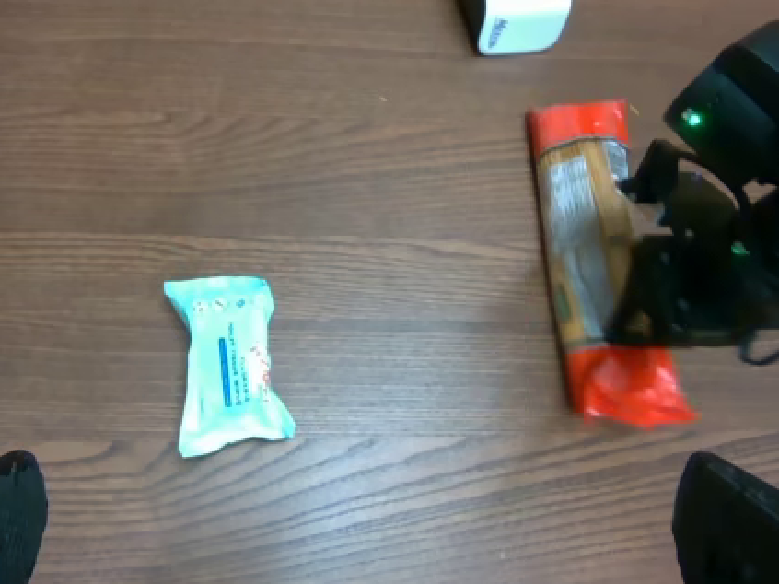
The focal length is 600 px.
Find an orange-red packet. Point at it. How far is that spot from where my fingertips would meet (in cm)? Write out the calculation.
Where the fingertips would meet: at (343, 486), depth: about 9.5 cm
Orange-red packet: at (625, 384), depth: about 44.0 cm
Ahead = object depth - fingertip depth = 44.0 - 9.5 = 34.5 cm
Right of the fingertips: about 20.4 cm
Down from the fingertips: about 4.7 cm
Straight-line distance = sqrt(ahead^2 + right^2 + down^2) = sqrt(34.5^2 + 20.4^2 + 4.7^2) = 40.4 cm
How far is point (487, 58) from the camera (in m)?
0.60
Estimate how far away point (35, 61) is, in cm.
53.3
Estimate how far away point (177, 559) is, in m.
0.39
